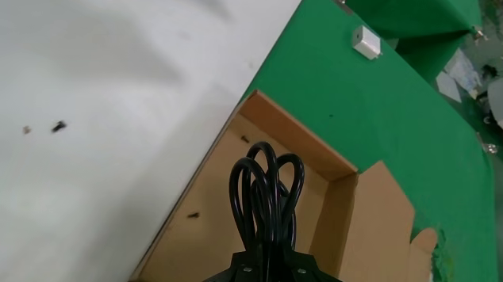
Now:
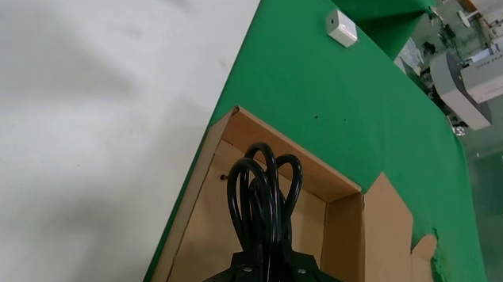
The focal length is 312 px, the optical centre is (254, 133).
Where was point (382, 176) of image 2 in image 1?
[379, 163]
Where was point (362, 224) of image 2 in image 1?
[352, 198]
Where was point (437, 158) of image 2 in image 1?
[457, 169]
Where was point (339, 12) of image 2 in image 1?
[364, 28]
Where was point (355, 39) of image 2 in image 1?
[377, 52]
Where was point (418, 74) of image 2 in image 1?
[474, 97]
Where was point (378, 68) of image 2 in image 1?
[401, 80]
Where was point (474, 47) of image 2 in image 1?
out of view
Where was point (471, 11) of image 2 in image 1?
out of view
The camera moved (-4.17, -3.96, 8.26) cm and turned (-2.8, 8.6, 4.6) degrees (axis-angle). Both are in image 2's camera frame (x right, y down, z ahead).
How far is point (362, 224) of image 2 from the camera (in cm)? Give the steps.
In image 1: (352, 198)
Lens distortion: small
With the camera's turn undone = (352, 198) rotated by (2.8, -8.6, -4.6) degrees = (306, 174)
Shift in x = 306 - 362 = -56 px
Pixels from centre = 306 - 254 = 52 px
Depth = (focal length * move right - pixels from centre * move ahead) / shift = (312 * (-4.17) - 52 * 8.26) / (-56) = (-1301.04 - 429.52) / (-56) = -1730.56 / (-56) = 30.9 cm
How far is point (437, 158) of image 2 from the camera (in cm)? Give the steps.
In image 1: (457, 169)
Lens distortion: small
With the camera's turn undone = (457, 169) rotated by (2.8, -8.6, -4.6) degrees = (397, 138)
Shift in x = 397 - 437 = -40 px
Pixels from centre = 397 - 254 = 143 px
Depth = (focal length * move right - pixels from centre * move ahead) / shift = (312 * (-4.17) - 143 * 8.26) / (-40) = (-1301.04 - 1181.18) / (-40) = -2482.22 / (-40) = 62.1 cm
